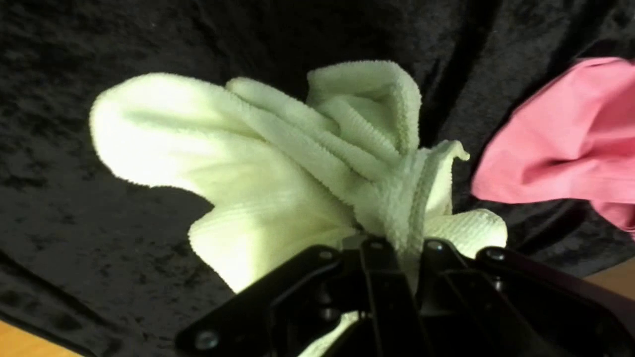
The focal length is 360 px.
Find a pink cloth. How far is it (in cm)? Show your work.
Pixel: (558, 155)
Endpoints: (555, 198), (587, 59)
Apparent size = √((587 − 555)² + (198 − 59)²) = 143 px
Actual size ≈ 9.8 cm
Distance = focal length × actual size / apparent size = 360 × 9.8 / 143 = 24.7 cm
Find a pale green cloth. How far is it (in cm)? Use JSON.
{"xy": [309, 170], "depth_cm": 14.4}
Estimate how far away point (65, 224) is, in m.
0.246
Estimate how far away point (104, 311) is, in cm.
29.8
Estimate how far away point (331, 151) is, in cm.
14.6
